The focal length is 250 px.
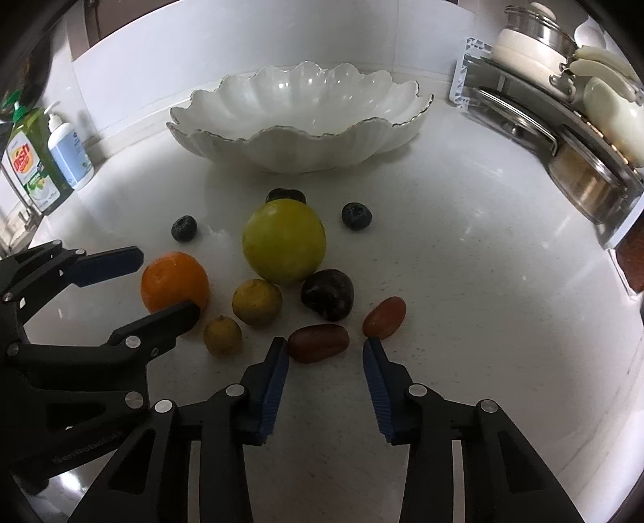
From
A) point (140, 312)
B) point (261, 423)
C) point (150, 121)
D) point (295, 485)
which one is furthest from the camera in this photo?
point (150, 121)

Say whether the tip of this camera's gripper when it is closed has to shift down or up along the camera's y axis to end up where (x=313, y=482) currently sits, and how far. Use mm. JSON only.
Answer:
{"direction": "down", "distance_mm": 67}

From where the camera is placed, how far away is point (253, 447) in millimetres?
103

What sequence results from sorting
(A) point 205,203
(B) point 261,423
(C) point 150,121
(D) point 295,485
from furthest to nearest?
1. (C) point 150,121
2. (A) point 205,203
3. (D) point 295,485
4. (B) point 261,423

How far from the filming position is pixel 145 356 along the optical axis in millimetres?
79

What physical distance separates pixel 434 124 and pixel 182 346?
1.352 feet

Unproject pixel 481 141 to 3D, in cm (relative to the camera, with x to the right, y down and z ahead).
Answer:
(24.1, -20.9, 28.5)

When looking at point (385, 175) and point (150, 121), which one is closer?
point (385, 175)

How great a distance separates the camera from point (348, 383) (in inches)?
4.82

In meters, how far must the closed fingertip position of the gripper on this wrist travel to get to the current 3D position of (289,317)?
0.029

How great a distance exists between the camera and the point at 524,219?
19.4cm

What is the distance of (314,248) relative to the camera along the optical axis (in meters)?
0.129

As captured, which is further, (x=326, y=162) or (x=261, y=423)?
(x=326, y=162)

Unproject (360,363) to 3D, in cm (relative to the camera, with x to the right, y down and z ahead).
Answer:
(1.9, 4.7, 12.8)

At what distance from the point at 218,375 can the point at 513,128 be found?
593 mm

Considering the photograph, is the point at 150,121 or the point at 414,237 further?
the point at 150,121

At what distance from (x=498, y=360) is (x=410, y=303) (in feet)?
0.236

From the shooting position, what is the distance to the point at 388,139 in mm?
171

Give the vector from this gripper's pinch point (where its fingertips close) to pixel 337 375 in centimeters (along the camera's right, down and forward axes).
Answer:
(0.5, 1.6, -0.4)

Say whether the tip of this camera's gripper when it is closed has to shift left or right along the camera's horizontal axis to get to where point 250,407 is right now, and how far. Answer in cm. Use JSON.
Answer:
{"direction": "left", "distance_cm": 2.6}

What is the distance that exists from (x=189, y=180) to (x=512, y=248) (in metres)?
0.323

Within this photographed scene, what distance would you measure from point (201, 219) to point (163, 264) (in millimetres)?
78

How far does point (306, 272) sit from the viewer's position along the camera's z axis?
132 millimetres

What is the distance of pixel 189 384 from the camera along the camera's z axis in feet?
0.390

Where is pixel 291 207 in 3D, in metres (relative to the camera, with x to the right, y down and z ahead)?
(-0.018, -0.037, 0.128)

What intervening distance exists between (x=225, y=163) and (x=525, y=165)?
1.342ft

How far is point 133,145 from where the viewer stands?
312 mm
